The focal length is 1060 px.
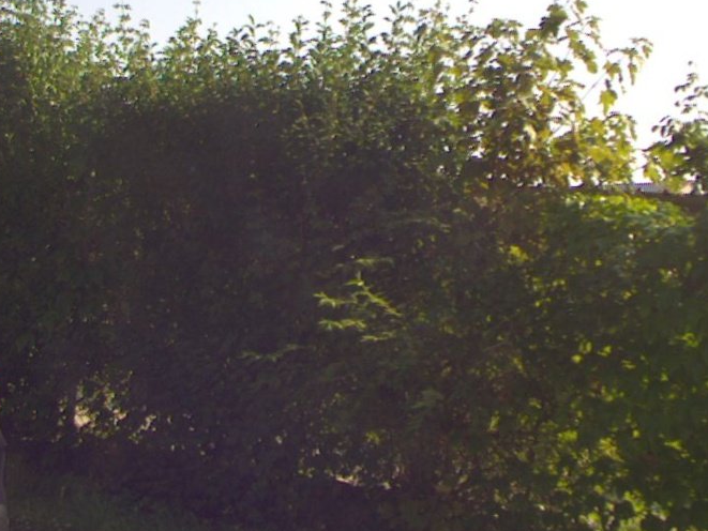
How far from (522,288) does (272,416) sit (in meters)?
1.52

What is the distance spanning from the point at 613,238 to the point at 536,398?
88cm

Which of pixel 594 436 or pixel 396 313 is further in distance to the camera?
pixel 396 313

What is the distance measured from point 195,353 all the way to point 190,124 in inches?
53.2

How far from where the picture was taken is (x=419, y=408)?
18.6 ft

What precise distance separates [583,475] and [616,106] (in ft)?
6.59

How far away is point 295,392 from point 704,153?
2425 mm

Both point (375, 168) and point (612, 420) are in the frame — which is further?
point (375, 168)

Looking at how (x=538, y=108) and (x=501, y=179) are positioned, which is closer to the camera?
(x=538, y=108)

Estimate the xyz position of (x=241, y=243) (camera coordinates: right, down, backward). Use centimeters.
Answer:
(-67, -12, -621)

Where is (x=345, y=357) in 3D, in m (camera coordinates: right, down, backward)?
(-0.05, 0.49, -5.91)

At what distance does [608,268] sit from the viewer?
558 centimetres

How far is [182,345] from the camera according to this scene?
6393 mm

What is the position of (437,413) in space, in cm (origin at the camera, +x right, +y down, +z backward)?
(43, 75, -556)

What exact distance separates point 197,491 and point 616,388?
256 centimetres

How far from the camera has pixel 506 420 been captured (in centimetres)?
564

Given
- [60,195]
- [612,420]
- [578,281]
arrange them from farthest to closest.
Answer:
[60,195] → [578,281] → [612,420]

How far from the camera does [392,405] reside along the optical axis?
19.3ft

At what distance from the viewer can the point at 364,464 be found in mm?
5887

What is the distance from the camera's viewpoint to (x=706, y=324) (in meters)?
5.15

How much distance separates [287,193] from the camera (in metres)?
6.11

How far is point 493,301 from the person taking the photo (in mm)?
5659

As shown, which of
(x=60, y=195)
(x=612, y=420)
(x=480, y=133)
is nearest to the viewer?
(x=612, y=420)
